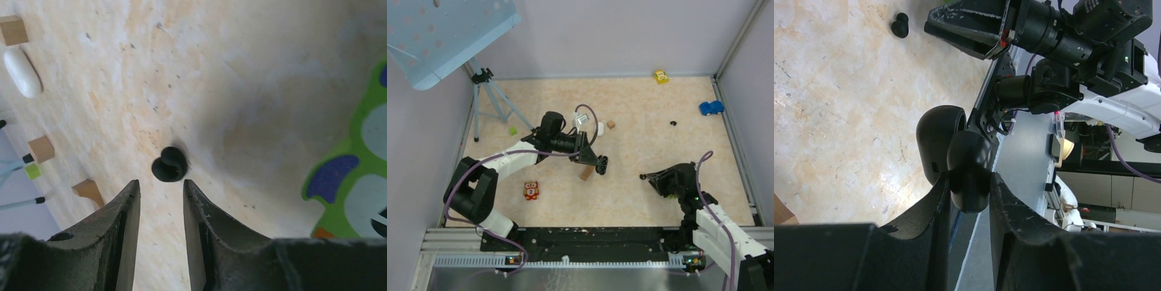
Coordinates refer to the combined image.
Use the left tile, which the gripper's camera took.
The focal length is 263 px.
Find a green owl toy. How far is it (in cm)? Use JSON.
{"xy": [372, 175], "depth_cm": 7.4}
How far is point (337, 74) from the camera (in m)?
0.09
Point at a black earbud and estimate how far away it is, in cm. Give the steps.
Location: (168, 165)
Opposite edges: (159, 180), (182, 152)
Size in pixels = √((182 − 159)² + (180 − 152)²) = 36 px
Real size ≈ 2.5 cm
Depth = focal length × real size / size in pixels = 263 × 2.5 / 36 = 18.3 cm
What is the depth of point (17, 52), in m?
0.33
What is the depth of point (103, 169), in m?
0.29
